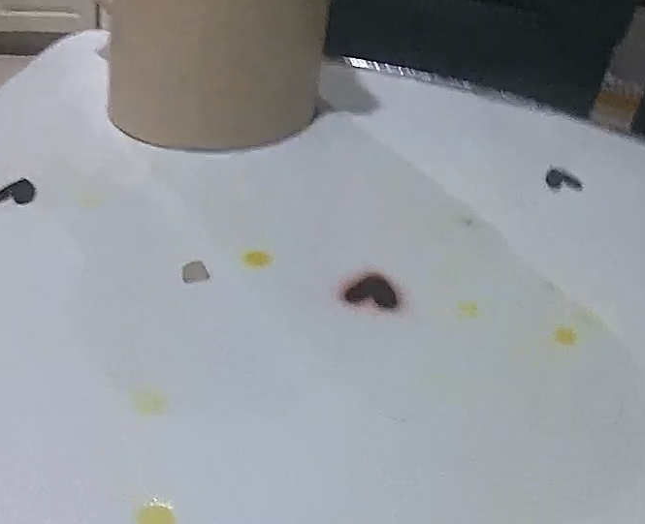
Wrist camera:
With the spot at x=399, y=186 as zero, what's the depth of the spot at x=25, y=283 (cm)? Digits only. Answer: -10.2
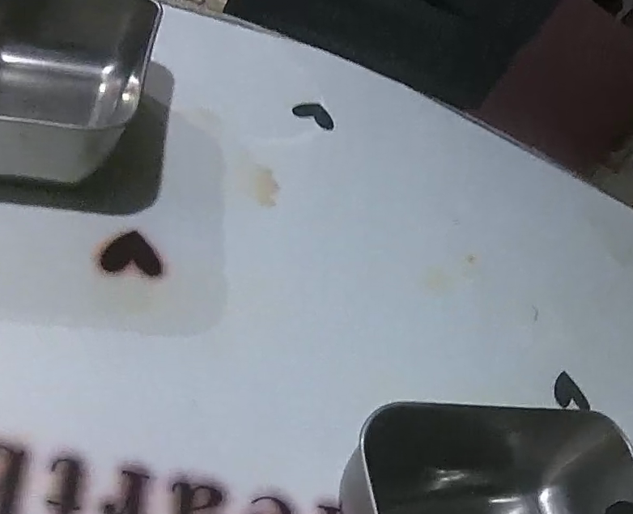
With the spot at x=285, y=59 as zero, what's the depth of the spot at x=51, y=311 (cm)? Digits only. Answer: -19.9
